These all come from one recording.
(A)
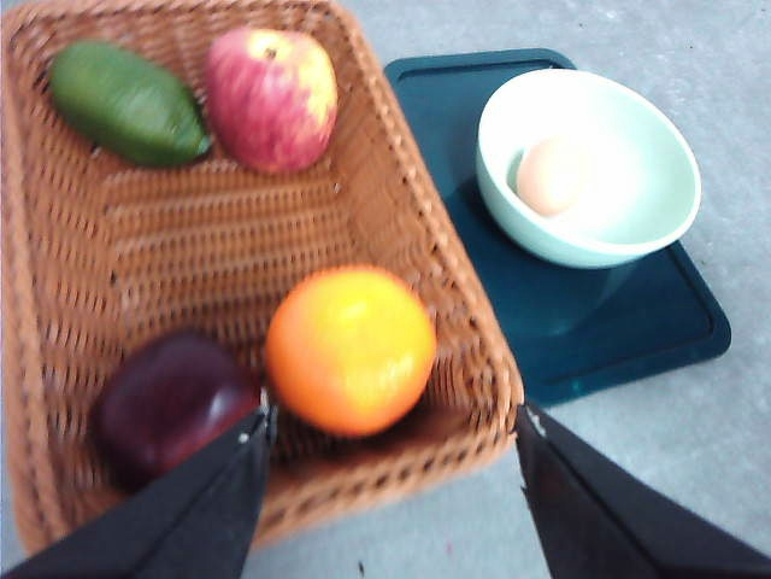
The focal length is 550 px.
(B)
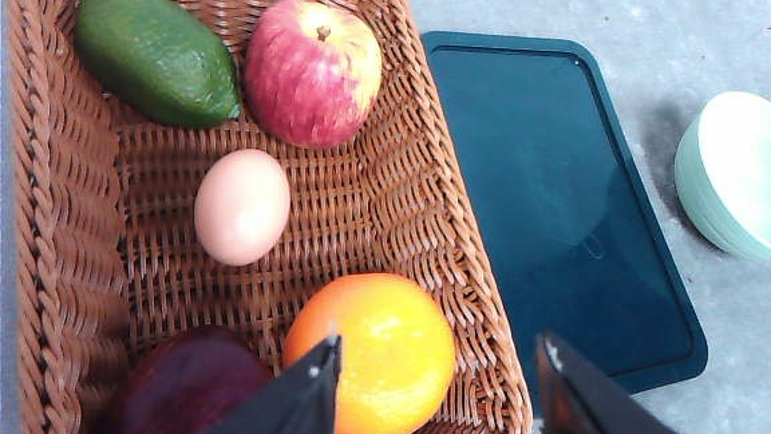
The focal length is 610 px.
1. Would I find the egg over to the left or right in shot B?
left
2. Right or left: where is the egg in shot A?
right
